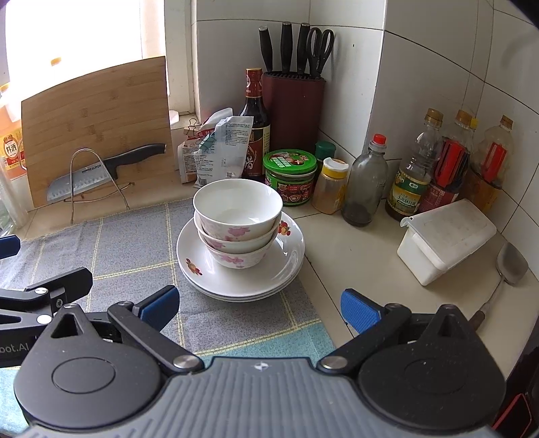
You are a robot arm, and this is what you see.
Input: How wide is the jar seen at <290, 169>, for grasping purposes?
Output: Around 0.090 m.
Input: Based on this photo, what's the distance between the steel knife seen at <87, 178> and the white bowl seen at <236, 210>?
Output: Around 0.330 m.
